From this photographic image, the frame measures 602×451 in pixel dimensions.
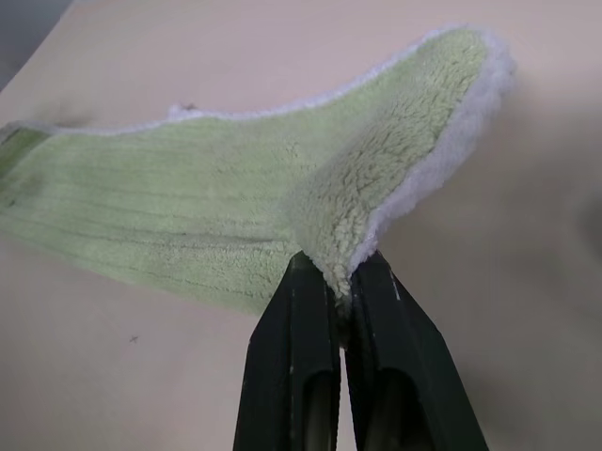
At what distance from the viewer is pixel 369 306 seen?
6.6cm

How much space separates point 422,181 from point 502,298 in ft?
0.169

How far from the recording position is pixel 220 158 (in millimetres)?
182

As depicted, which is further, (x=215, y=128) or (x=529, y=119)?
(x=215, y=128)

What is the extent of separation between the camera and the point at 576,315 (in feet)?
0.337

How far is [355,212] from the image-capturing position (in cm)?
7.7

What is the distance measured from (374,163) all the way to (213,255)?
78 millimetres

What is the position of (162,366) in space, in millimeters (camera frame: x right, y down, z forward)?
(-59, 63, 164)

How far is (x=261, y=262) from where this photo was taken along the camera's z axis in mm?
118

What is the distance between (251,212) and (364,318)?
0.084 m

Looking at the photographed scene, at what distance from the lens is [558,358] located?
0.330ft

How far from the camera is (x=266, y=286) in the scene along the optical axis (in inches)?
4.43

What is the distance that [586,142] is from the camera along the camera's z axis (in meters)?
0.119

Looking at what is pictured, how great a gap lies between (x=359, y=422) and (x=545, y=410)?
0.209ft

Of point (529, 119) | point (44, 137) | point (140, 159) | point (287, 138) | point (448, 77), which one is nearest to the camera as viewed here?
point (448, 77)

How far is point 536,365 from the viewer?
10.2 centimetres

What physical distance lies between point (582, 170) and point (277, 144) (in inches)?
4.35

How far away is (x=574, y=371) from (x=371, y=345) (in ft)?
0.242

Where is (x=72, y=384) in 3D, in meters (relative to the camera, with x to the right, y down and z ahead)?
(-0.119, 0.085, 0.197)

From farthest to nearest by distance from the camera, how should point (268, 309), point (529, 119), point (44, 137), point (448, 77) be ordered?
1. point (44, 137)
2. point (529, 119)
3. point (448, 77)
4. point (268, 309)

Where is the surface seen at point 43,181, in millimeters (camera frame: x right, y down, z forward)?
(-197, -35, 288)

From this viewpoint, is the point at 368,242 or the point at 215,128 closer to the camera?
the point at 368,242

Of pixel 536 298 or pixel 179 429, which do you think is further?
pixel 179 429
